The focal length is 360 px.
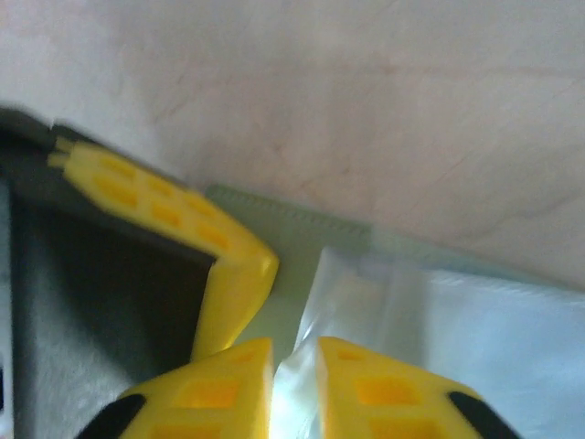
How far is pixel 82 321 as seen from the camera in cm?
6.7

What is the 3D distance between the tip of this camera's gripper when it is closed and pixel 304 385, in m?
0.024

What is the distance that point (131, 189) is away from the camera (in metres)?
0.083

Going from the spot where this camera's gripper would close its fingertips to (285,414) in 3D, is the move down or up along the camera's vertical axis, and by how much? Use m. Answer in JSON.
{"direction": "down", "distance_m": 0.027}

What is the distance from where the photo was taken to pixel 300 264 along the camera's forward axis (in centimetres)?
11.3

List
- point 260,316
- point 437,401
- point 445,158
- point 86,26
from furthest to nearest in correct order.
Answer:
point 86,26 > point 260,316 > point 445,158 > point 437,401

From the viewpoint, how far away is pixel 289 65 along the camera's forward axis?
0.110 metres

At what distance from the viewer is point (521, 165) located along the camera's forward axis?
8.3 cm

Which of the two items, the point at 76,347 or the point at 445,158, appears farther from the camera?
the point at 445,158

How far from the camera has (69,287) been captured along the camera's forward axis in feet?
0.208

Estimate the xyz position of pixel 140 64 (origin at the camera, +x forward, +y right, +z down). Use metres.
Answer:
(0.141, -0.059, -0.062)

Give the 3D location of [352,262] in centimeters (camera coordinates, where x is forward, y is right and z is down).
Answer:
(10.4, 1.9, 1.2)

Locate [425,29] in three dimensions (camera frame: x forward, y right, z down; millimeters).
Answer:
(91, 35, -49)

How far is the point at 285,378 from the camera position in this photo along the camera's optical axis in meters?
0.115

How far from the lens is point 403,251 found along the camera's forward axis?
0.097 metres

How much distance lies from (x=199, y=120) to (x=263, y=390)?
3.70 inches

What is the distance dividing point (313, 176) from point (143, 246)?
0.057 meters

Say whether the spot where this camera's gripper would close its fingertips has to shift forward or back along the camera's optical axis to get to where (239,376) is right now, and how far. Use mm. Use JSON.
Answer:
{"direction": "back", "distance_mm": 22}

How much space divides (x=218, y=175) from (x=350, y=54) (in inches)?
2.27

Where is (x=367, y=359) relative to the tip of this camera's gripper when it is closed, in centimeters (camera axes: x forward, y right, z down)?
(-1.7, 1.5, -0.6)

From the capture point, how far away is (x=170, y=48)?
0.436 ft

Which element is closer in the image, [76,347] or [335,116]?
[76,347]

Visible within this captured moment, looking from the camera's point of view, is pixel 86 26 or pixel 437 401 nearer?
pixel 437 401

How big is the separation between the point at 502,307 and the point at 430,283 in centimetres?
1.7

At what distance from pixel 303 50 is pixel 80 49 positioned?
11.3 centimetres

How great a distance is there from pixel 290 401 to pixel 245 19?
0.124 metres

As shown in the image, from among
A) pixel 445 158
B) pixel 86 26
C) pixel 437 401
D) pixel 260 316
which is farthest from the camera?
pixel 86 26
